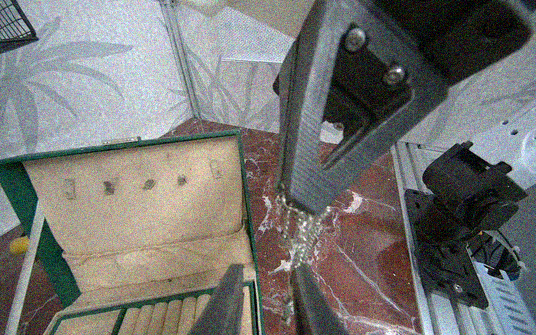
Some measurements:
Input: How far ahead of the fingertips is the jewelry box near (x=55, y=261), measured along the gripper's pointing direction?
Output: 8.1 centimetres
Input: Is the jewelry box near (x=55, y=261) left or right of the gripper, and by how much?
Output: 23.9 centimetres left
